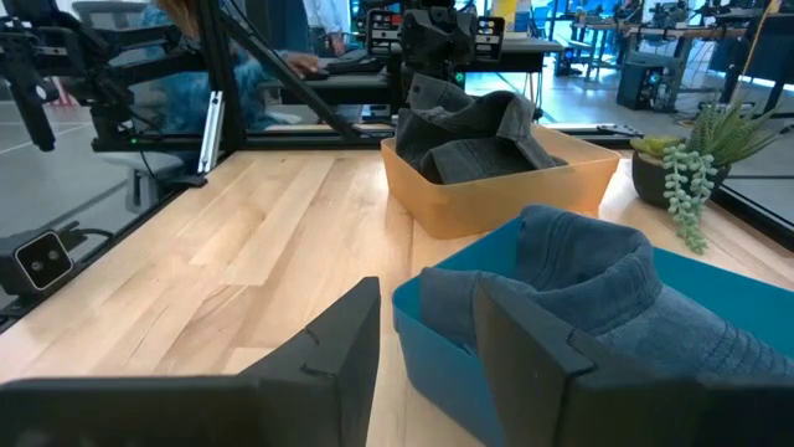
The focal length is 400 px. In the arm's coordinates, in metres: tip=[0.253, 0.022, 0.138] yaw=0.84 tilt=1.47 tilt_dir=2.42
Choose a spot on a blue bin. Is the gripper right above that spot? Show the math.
Blue bin: at (748, 302)
Where the gripper would land: below the image
Error right in the image ≈ 0.217 m
Error up in the image ≈ 0.121 m
Image right, in the arm's axes = (cos(yaw), sin(yaw)) = (cos(0.84), sin(0.84)) = (0.667, 0.745)
Image up, in the arm's axes = (-sin(yaw), cos(yaw)) = (-0.745, 0.667)
Move = error right × image right + error up × image up = 0.217 × (0.667, 0.745) + 0.121 × (-0.745, 0.667) = (0.055, 0.242) m
New position = tip + move = (0.253, 0.022) + (0.055, 0.242) = (0.308, 0.264) m
Length of the move = √(0.055² + 0.242²) = 0.248 m
Lined up (within 0.02 m)? 0.248 ≥ 0.02, so no
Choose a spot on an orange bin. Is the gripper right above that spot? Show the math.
Orange bin: at (459, 210)
Where the gripper would land: below the image
Error right in the image ≈ 0.053 m
Error up in the image ≈ 0.296 m
Image right, in the arm's axes = (cos(yaw), sin(yaw)) = (cos(0.84), sin(0.84)) = (0.667, 0.745)
Image up, in the arm's axes = (-sin(yaw), cos(yaw)) = (-0.745, 0.667)
Move = error right × image right + error up × image up = 0.053 × (0.667, 0.745) + 0.296 × (-0.745, 0.667) = (-0.185, 0.237) m
New position = tip + move = (0.253, 0.022) + (-0.185, 0.237) = (0.068, 0.259) m
Length of the move = √((-0.185)² + 0.237²) = 0.301 m
Lined up (within 0.02 m)? 0.301 ≥ 0.02, so no
